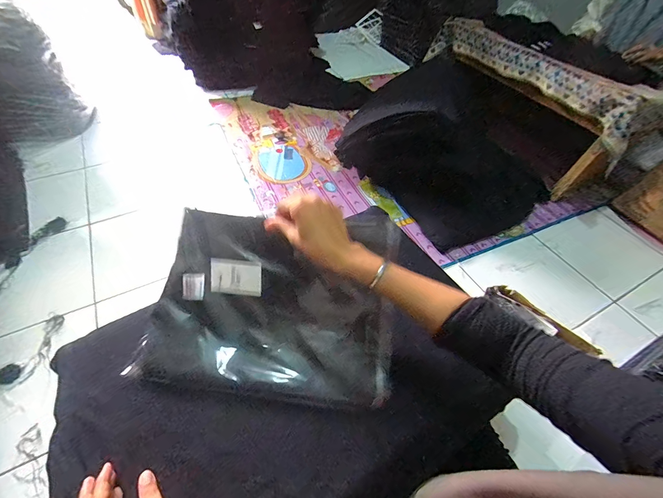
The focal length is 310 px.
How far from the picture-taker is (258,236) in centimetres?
46.2

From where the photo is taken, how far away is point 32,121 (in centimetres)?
112.2

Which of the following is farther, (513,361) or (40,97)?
(40,97)

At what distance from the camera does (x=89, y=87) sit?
5.215ft

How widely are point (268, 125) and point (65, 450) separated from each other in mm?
1220

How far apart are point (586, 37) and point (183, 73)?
1.73 metres

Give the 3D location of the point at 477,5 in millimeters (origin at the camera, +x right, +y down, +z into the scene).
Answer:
(468, -780, 1007)

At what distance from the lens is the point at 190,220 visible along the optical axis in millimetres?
478

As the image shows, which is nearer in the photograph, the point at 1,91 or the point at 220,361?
the point at 220,361

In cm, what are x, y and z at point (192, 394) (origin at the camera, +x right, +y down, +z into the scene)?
(-18.7, 19.6, 42.4)

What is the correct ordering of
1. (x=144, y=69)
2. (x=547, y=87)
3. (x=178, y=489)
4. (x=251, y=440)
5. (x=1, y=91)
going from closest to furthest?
1. (x=178, y=489)
2. (x=251, y=440)
3. (x=547, y=87)
4. (x=1, y=91)
5. (x=144, y=69)

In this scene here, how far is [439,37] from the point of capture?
3.975 ft

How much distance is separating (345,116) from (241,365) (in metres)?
1.22

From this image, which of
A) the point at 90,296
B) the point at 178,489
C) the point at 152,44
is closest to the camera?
the point at 178,489

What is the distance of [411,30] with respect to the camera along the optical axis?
149.0cm

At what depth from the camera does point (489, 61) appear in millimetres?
1069

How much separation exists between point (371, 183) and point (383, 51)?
1159 mm

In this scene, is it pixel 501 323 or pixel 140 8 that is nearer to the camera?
pixel 501 323

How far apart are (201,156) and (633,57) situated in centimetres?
143.7

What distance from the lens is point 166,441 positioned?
39.0cm

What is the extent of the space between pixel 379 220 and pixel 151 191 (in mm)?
918

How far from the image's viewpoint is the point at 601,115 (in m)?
0.82

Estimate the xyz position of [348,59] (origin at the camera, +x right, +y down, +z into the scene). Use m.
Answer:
(0.105, -1.210, 2.006)
